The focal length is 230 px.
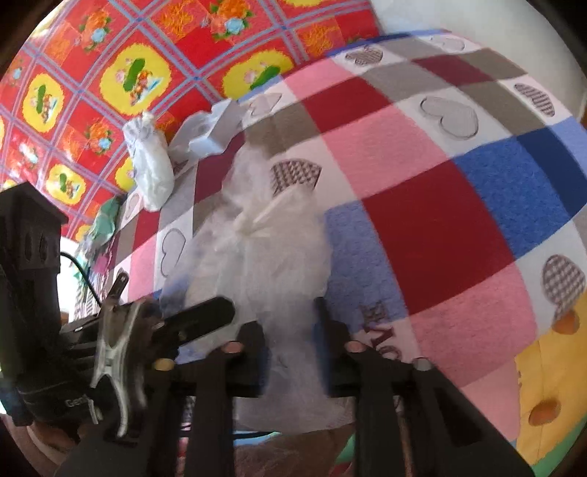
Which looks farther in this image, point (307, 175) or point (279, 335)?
point (307, 175)

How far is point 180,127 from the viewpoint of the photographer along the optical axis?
27.1 centimetres

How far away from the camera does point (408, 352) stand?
92 mm

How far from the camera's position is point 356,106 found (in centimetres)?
16.7

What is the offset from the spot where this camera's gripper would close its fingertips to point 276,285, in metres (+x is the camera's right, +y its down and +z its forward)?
(-0.012, -0.014, 0.001)

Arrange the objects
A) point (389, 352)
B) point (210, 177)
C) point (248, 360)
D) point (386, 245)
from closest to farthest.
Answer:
point (248, 360), point (389, 352), point (386, 245), point (210, 177)

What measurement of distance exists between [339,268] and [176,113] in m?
0.337

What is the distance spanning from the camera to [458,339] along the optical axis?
82 millimetres

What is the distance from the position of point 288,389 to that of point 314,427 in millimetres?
29

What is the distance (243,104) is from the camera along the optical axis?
10.25 inches

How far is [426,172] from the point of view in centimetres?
11.9

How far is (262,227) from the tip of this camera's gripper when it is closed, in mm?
56

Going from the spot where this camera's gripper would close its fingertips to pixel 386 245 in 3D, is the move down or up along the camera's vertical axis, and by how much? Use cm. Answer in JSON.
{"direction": "up", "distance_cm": 3.7}

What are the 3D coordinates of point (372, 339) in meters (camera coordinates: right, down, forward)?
(0.040, 0.047, 0.103)

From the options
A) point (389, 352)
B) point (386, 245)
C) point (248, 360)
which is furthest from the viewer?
point (386, 245)

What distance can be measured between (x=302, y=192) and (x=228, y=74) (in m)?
0.249

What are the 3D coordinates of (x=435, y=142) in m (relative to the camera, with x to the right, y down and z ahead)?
(0.098, -0.072, 0.123)

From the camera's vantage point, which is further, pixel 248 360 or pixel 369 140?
pixel 369 140

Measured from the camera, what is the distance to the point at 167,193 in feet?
0.786

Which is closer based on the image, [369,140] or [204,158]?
[369,140]

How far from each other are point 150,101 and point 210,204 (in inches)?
8.97

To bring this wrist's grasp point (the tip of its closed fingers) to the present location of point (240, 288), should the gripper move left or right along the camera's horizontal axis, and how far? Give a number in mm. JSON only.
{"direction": "left", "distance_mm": 35}

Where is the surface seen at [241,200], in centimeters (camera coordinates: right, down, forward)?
(-4.2, -3.6, 17.4)

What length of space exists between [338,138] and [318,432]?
0.203 m

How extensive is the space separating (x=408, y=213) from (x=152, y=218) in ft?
0.963

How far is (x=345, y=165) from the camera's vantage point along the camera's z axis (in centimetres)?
14.9

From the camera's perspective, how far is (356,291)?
0.383 ft
